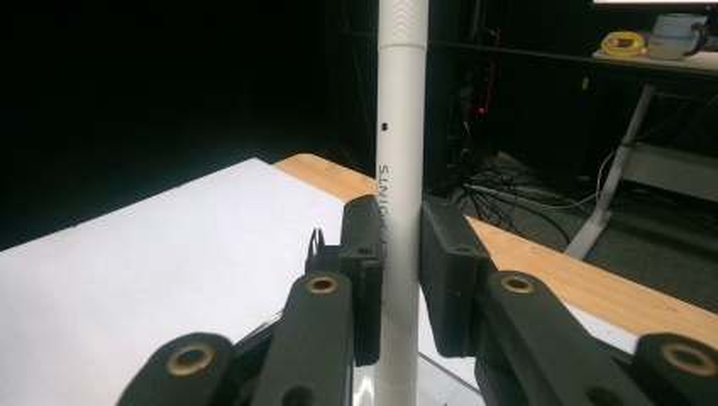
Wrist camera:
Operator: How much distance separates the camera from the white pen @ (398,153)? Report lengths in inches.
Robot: Estimated at 3.3in.
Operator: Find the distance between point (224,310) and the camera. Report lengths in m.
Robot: Around 0.321m.
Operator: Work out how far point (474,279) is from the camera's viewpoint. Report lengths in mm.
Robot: The camera is 70mm from point (474,279).
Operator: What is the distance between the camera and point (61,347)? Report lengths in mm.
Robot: Approximately 288mm.
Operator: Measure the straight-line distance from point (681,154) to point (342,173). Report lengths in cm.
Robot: I'd say 139.5cm.
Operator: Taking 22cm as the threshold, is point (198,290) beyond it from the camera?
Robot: yes
